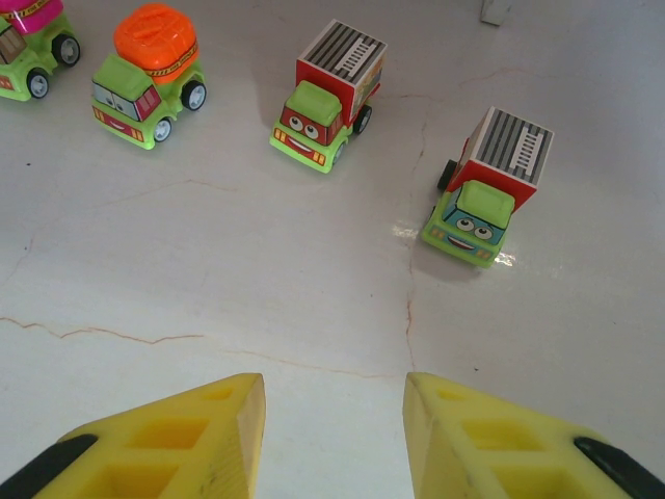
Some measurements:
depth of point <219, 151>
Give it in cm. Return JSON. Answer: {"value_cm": 17.9}
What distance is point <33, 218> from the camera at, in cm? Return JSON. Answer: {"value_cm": 15.9}
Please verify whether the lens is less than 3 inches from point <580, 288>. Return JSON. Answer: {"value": false}
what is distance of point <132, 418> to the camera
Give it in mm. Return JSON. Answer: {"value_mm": 69}
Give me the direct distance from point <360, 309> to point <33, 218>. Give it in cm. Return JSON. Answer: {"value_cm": 13.3}
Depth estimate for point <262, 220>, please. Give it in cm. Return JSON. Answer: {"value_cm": 16.7}
